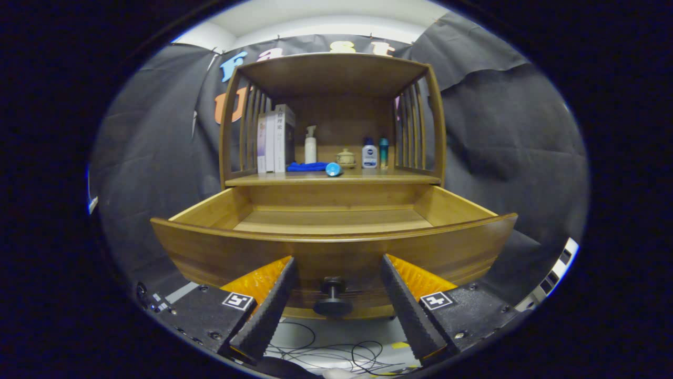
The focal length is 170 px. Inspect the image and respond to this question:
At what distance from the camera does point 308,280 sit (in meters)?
0.14

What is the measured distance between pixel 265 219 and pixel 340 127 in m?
0.50

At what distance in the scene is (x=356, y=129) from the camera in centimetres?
66.2

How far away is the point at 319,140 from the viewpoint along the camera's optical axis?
66.8cm

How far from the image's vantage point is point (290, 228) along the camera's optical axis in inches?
14.41

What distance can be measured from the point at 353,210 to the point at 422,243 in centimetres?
34.7

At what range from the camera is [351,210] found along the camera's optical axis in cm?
47.9

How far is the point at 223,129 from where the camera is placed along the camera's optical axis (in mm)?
310

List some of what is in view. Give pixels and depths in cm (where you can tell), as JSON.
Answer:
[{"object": "drawer", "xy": [336, 231]}, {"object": "dark knob", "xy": [333, 297]}, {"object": "countertop", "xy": [389, 179], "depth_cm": 36.2}, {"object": "blue cloth", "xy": [306, 167], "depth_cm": 55.3}, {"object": "small jar", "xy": [345, 157], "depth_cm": 61.7}, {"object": "spray bottle", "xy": [310, 145], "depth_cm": 62.9}]

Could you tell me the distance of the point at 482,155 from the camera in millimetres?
594

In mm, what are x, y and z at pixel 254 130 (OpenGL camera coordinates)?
(-301, 250, -496)

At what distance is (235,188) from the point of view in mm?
371

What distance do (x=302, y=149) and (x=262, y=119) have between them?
233mm

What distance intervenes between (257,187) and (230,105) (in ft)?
0.94

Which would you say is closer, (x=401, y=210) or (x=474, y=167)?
(x=401, y=210)

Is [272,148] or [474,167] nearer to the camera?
[272,148]

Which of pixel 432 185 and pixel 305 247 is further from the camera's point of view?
pixel 432 185

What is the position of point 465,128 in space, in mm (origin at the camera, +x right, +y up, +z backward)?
(674, 399, -662)
